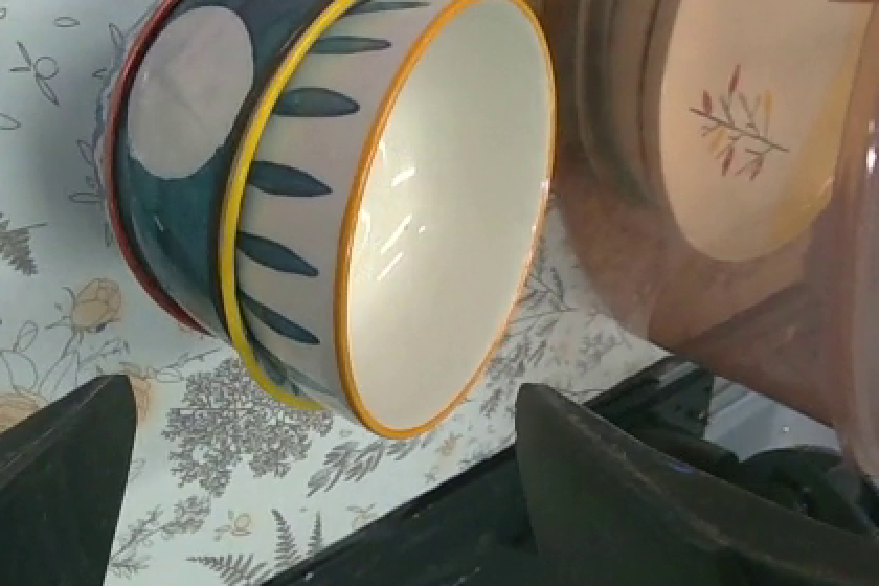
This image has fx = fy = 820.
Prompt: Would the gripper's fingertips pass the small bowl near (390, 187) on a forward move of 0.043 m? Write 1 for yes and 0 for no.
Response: 0

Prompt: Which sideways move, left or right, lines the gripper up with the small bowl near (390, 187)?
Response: right

